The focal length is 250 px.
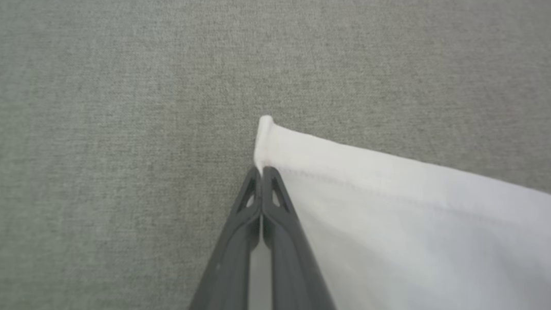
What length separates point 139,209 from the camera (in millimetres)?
87

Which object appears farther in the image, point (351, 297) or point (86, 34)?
point (86, 34)

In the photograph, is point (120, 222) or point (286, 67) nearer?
point (120, 222)

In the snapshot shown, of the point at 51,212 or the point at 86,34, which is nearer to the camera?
the point at 51,212

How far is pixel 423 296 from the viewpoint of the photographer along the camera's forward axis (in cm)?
8.7

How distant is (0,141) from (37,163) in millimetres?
23

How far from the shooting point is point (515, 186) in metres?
0.10

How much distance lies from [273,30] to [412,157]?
81 millimetres

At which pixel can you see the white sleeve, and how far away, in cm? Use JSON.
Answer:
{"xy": [393, 217], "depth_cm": 9.3}

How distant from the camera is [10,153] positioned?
91 millimetres

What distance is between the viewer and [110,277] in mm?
80

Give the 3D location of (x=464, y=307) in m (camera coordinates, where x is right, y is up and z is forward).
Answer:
(0.064, -0.051, 0.086)

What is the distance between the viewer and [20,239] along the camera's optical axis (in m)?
0.08

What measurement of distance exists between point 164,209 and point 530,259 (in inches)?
5.18

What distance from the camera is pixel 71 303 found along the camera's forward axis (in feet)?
0.26

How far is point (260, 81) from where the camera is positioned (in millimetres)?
105

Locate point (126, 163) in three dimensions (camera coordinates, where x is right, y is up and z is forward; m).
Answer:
(-0.056, -0.003, 0.091)

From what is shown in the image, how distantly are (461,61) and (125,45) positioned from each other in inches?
6.09
